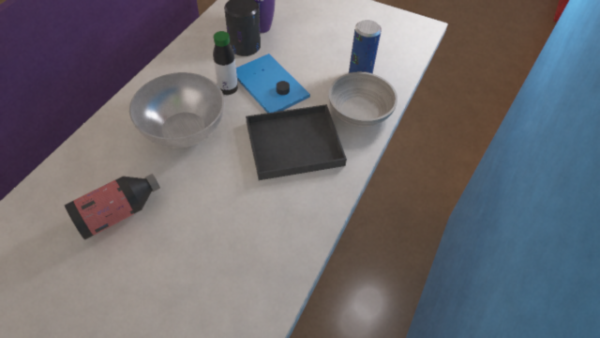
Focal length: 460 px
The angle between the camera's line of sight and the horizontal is 53°.
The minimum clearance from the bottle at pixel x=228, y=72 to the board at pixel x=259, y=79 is 0.8cm.
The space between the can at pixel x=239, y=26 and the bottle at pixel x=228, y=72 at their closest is 8.2cm.
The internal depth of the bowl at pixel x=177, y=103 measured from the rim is 6.6cm.
